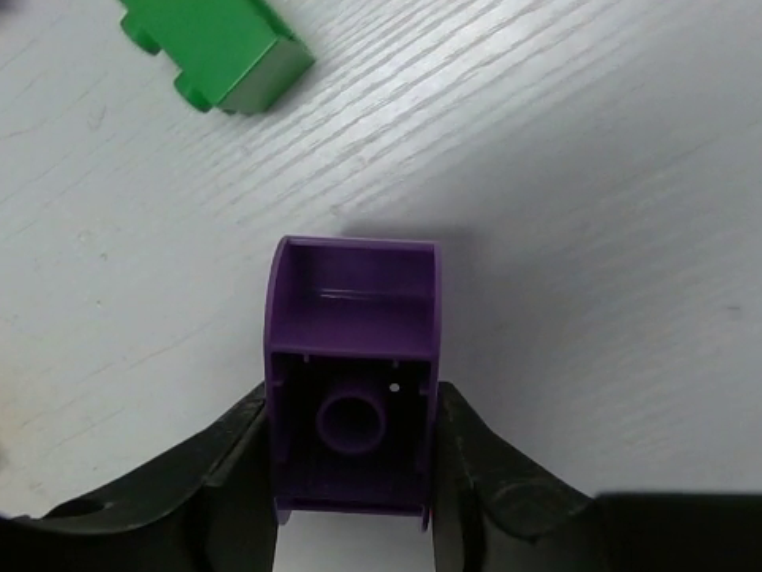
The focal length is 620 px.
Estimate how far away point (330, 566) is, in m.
0.191
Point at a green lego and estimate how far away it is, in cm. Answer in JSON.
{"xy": [201, 19], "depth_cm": 12.0}
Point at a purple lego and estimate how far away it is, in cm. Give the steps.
Location: (354, 392)
Edges: (346, 510), (356, 239)
Span in the image = √((356 - 346)² + (510 - 239)²) = 271 px
Actual span ≈ 5.8 cm
Depth = focal length × actual span / span in the image = 620 × 5.8 / 271 = 13.3 cm
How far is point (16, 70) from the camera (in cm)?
15.9
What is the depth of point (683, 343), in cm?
15.6
